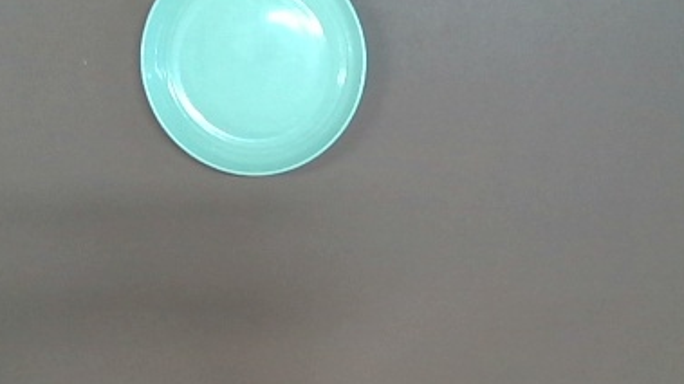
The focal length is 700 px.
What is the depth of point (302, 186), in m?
0.67
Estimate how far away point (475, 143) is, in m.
0.65
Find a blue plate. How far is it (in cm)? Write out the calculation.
Location: (255, 44)
Edge pixels: (141, 59), (365, 59)
Span in pixels = 365 − 141 = 224 px
Real span ≈ 19.8 cm
Distance from the camera = focal length × real span / span in pixels = 700 × 19.8 / 224 = 61.9 cm
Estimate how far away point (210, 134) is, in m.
0.65
